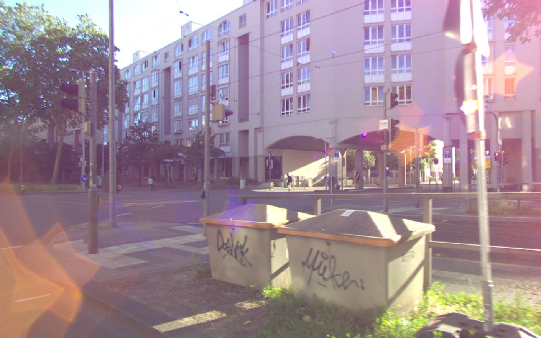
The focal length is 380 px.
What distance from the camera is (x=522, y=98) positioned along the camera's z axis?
3086 centimetres

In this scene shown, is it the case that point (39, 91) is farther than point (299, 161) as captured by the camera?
No

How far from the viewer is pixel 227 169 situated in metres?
53.6

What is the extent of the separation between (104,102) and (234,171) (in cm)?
1563

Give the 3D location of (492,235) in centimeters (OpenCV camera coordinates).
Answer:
(527, 153, 897)

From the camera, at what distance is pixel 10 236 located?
373 inches

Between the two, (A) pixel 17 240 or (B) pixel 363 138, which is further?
(B) pixel 363 138

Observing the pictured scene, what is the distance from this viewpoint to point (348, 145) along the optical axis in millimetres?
36056

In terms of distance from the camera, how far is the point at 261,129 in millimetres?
41979

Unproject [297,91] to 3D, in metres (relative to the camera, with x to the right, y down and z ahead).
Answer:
(2.71, -7.59, 38.49)

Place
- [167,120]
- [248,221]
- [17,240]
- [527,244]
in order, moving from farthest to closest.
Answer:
1. [167,120]
2. [248,221]
3. [17,240]
4. [527,244]

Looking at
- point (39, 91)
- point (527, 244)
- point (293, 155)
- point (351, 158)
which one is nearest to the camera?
point (527, 244)

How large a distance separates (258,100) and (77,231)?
3363 centimetres

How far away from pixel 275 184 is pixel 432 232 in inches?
1323

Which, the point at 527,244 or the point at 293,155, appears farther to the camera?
the point at 293,155

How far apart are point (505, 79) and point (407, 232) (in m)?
28.6

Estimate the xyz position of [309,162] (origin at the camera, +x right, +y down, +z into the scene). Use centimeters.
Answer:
(480, -78, 4695)

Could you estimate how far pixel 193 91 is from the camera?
52.4m

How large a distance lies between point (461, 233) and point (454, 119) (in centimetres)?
2645

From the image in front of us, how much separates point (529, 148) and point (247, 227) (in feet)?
97.2

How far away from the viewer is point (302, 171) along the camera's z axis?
151ft

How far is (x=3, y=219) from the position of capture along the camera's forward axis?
13.6 metres

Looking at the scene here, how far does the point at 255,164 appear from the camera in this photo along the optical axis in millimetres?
42559
